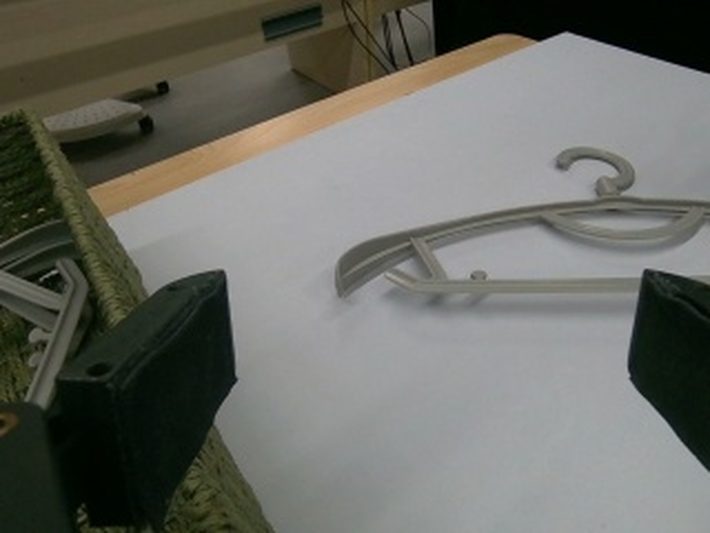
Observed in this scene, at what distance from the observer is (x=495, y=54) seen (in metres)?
0.643

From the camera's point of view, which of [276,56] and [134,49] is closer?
[134,49]

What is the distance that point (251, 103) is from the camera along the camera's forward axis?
1911 millimetres

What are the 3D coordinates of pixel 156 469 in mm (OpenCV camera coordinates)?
(-29, 30, 71)

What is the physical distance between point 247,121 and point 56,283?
1577mm

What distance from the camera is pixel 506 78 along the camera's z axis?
21.51 inches

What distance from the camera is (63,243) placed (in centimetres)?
31.8

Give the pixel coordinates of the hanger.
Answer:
(533, 287)

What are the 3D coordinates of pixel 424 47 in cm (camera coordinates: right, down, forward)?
(29.0, -90.2, 196.6)

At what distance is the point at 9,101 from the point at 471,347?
136.2 centimetres

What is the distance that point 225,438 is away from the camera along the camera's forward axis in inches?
10.08

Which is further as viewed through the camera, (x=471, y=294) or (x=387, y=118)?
(x=387, y=118)

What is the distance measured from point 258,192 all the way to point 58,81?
3.692ft

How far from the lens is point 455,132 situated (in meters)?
0.467

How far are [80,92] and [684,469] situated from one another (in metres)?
1.475

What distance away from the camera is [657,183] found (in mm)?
381

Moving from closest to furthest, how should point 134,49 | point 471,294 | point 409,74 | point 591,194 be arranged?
point 471,294 < point 591,194 < point 409,74 < point 134,49

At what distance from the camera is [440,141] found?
0.458 m
